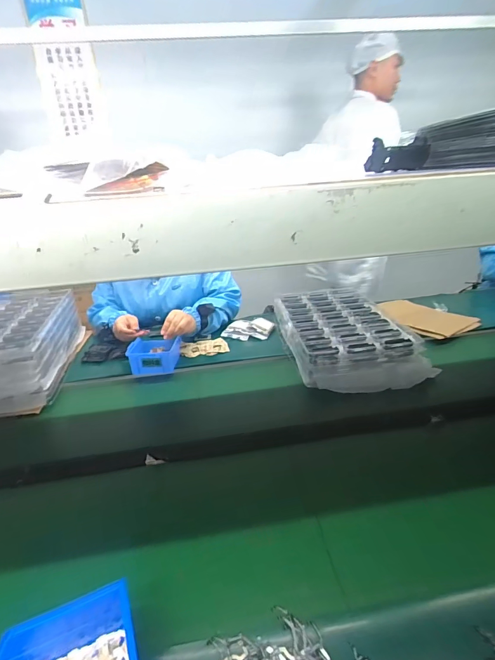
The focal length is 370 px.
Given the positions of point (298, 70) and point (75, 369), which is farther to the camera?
point (298, 70)

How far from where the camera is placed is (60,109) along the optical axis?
6.173 feet

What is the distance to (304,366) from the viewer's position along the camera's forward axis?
0.91 meters

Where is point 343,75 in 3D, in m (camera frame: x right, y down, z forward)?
(0.421, -1.112, 1.598)

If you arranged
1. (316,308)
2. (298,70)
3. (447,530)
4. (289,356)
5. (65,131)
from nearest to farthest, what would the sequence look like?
(447,530), (289,356), (316,308), (298,70), (65,131)

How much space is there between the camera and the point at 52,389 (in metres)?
0.86

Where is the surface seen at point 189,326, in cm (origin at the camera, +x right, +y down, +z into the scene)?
(-16.8, -1.0, 105.9)

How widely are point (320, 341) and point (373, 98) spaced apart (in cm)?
120.7

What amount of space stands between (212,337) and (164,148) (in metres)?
1.52

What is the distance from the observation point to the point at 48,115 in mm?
1878

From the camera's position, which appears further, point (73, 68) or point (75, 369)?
point (73, 68)

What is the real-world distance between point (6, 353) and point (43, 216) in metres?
0.71

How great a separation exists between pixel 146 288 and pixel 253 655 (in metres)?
1.06

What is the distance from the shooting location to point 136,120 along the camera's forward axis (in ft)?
6.64

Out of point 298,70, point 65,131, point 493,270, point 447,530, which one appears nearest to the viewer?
point 447,530

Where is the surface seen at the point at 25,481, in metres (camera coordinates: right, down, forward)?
(-0.380, 0.259, 0.625)

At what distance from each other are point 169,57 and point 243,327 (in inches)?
63.03

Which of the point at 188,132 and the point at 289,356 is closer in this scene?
the point at 289,356

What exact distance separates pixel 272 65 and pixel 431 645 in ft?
6.96

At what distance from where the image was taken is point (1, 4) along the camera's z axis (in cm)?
173.4

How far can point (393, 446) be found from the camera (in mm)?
920

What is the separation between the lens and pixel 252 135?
197.9 centimetres

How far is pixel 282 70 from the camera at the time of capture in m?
1.75
